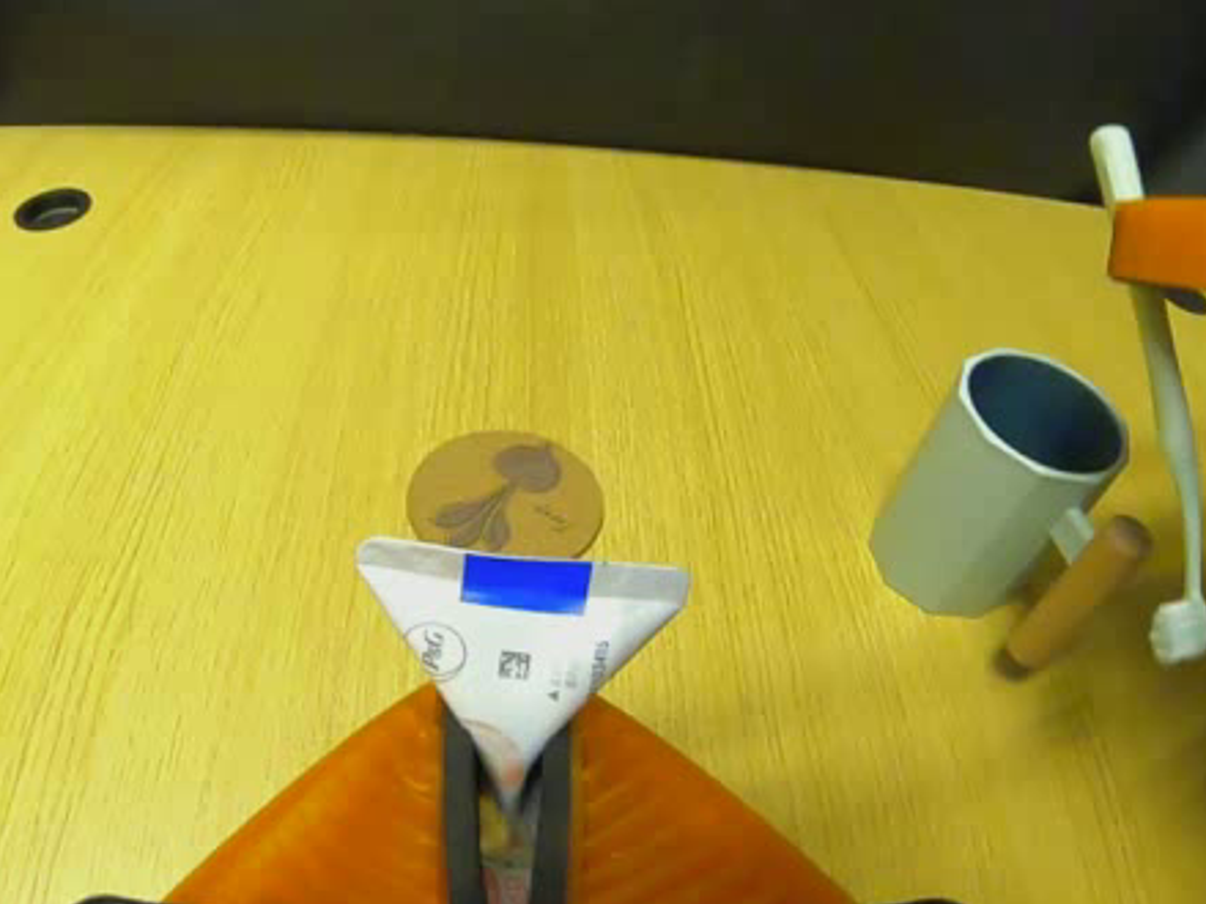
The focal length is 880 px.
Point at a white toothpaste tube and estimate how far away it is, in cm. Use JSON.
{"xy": [516, 625], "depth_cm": 12.8}
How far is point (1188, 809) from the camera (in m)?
0.235
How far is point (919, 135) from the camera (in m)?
0.633
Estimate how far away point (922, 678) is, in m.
0.305
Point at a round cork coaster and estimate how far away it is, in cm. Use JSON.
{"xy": [505, 494], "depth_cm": 37.6}
